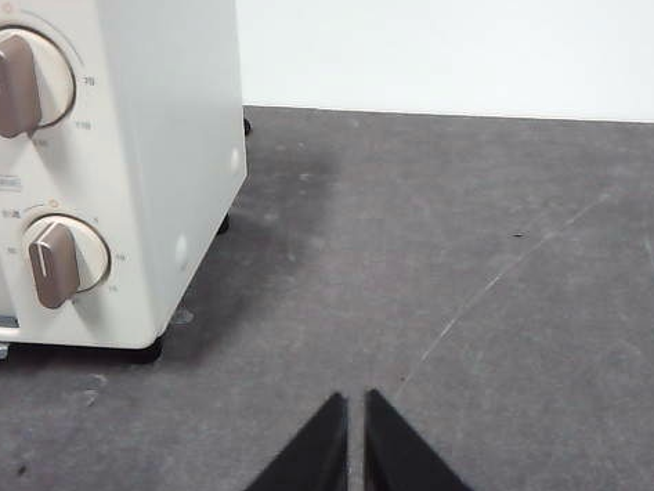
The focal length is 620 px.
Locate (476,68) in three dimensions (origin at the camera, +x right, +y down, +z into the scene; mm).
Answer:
(162, -192, 675)

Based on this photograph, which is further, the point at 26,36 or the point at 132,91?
the point at 132,91

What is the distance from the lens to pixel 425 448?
0.308 ft

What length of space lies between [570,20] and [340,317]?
45.9cm

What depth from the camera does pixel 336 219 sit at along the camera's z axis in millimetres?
473

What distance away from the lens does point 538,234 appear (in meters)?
0.46

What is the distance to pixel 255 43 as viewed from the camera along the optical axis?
68.6cm

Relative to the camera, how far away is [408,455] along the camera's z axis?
91 mm

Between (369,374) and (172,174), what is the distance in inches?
5.50

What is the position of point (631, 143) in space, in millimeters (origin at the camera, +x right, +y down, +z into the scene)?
(309, -104, 628)

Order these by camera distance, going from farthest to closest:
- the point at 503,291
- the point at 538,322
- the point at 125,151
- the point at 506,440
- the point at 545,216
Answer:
1. the point at 545,216
2. the point at 503,291
3. the point at 538,322
4. the point at 506,440
5. the point at 125,151

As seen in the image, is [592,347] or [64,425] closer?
[64,425]

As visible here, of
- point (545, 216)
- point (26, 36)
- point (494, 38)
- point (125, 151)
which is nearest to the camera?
point (26, 36)

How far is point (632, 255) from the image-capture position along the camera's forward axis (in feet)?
1.41

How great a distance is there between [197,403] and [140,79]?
0.15m

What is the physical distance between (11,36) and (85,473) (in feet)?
0.57

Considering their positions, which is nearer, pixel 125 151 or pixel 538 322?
pixel 125 151

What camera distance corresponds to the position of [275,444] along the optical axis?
28.0 centimetres

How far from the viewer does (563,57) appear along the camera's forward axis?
25.98 inches

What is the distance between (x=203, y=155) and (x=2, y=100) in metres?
0.14

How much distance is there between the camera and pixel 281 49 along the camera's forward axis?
686 millimetres

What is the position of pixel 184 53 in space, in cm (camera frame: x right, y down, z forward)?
(-6.9, -9.3, 30.9)

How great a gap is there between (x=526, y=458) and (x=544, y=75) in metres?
0.51
